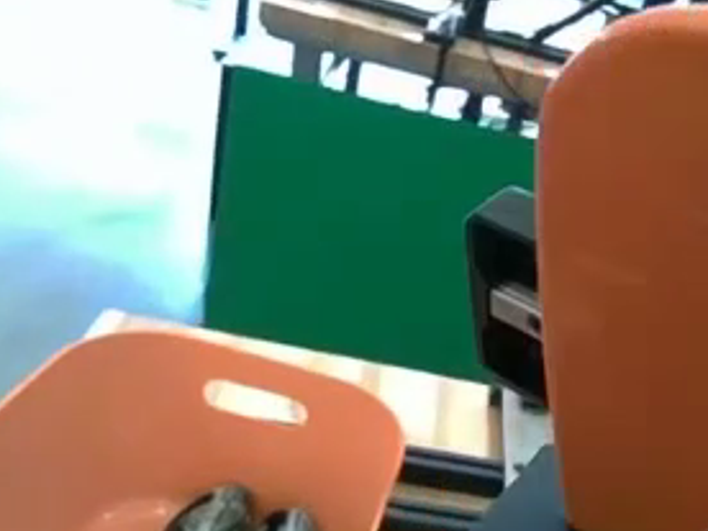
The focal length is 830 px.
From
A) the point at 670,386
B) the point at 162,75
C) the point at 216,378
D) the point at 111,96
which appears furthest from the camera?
the point at 162,75

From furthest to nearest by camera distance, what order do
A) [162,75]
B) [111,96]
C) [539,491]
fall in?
1. [162,75]
2. [111,96]
3. [539,491]

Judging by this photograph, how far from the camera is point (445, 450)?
612 millimetres

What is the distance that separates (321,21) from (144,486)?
1398mm

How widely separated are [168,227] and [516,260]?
2427 millimetres

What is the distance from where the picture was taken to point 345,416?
48.4cm

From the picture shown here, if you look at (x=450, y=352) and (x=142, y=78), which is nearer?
(x=450, y=352)

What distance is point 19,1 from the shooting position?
13.291 ft

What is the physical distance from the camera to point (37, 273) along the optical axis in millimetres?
2256

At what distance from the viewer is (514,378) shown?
0.22 meters

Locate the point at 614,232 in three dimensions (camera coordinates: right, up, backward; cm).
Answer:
(1.9, 0.3, -5.9)

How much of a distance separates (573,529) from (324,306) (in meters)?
1.89

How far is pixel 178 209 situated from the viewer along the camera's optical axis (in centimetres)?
267.1

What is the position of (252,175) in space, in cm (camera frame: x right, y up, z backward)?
(-20.7, 19.1, -192.0)

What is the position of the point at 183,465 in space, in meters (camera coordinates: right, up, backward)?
(-0.100, -0.121, -0.521)

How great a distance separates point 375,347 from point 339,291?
153 mm

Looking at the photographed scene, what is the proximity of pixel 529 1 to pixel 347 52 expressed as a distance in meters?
0.53

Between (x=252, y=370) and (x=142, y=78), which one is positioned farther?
(x=142, y=78)

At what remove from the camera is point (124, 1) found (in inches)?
169.85

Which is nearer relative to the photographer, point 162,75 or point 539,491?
point 539,491

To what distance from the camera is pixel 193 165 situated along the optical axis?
296.1 cm

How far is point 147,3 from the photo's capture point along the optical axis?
170.02 inches

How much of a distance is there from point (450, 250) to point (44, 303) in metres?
0.99
